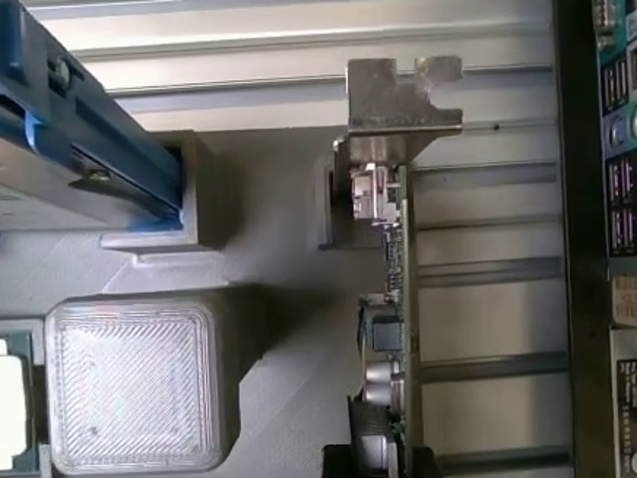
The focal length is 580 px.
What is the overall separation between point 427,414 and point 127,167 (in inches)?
6.13

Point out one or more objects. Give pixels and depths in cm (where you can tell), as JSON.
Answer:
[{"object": "gpu", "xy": [396, 310]}, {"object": "grey holder tray", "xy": [278, 369], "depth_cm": 23.0}]

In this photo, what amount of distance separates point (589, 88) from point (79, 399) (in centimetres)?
21.2

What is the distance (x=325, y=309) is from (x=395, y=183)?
101 mm

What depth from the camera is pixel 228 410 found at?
0.09 metres

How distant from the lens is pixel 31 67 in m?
0.09

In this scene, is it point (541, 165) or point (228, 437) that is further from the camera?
point (541, 165)

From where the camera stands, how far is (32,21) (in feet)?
0.31

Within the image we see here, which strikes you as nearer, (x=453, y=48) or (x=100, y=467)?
(x=100, y=467)

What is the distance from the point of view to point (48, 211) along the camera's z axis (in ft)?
0.59

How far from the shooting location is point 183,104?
0.799ft

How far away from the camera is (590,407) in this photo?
0.21m

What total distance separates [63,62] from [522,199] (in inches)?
7.27

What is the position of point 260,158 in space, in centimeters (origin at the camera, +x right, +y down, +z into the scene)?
(-2.3, -3.2, 23.7)

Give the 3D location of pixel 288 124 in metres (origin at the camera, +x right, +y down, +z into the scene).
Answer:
(-0.012, -0.046, 0.241)

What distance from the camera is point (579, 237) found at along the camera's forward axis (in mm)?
219

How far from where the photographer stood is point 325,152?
0.779 ft

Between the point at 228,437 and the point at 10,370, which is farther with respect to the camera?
the point at 10,370
